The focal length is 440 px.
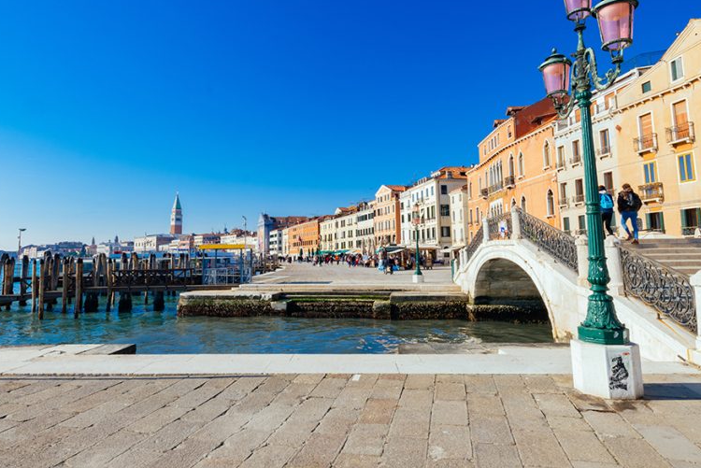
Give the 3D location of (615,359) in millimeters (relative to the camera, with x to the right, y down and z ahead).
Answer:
(2607, 1225, 4535)

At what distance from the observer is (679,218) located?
73.5ft

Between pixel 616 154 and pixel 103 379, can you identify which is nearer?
pixel 103 379

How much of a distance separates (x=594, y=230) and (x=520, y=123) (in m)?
32.1

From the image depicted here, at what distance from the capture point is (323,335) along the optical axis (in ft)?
54.9

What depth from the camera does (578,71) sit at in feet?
18.0

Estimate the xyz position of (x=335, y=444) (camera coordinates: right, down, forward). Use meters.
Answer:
(-0.13, 1.62, 3.49)

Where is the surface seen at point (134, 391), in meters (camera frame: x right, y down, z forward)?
(-2.43, 1.76, 4.88)

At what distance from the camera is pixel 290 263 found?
75638 millimetres

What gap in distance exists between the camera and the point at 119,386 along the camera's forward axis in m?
5.10

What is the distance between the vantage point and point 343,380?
5.27 meters

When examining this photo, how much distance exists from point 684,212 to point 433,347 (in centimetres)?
2120

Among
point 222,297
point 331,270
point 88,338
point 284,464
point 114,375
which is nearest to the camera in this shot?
point 284,464

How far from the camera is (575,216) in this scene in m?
28.0

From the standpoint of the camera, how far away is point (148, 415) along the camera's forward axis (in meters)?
4.15

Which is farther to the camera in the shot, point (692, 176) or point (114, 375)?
point (692, 176)

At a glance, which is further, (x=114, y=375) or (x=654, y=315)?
(x=654, y=315)

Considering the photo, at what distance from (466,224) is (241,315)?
3446 centimetres

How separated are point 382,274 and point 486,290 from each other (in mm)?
17459

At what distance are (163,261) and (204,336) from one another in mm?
19501

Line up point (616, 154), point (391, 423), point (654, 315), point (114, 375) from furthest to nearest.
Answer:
point (616, 154), point (654, 315), point (114, 375), point (391, 423)

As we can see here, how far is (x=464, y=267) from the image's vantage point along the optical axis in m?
21.6

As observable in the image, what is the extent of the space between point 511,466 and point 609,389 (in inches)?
78.9
